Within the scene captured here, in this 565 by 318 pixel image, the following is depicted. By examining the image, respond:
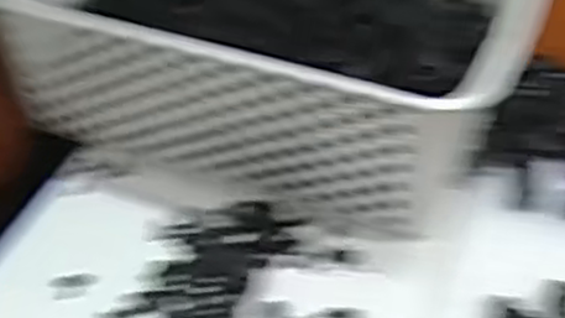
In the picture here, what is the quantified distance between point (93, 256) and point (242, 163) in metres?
0.10

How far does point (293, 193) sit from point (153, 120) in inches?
3.68

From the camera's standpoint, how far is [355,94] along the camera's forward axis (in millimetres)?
476

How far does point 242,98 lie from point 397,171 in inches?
3.64

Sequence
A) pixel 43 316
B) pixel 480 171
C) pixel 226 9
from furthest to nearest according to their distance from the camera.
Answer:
pixel 226 9 > pixel 480 171 > pixel 43 316

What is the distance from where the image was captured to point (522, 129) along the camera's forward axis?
58.6 centimetres

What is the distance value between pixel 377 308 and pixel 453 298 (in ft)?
0.13

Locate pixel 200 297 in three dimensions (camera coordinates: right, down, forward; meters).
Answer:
(-0.045, 0.076, 0.511)

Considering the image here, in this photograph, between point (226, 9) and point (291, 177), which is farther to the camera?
point (226, 9)

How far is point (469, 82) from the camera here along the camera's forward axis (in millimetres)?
470

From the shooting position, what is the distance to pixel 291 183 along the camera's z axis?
54.2 cm

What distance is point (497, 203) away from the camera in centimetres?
54.7

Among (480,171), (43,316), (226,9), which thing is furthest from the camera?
(226,9)

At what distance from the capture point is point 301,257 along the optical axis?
0.53 meters

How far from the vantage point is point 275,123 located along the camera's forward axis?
0.51 meters

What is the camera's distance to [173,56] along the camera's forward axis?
20.08 inches

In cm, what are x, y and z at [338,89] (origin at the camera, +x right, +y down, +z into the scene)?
(2.8, -3.6, 47.9)

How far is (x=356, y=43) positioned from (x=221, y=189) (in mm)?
120

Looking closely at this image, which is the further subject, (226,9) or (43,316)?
(226,9)

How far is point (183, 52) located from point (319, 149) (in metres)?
0.09

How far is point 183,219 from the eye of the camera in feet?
1.82

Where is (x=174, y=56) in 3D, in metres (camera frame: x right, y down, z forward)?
(-0.059, -0.056, 0.510)
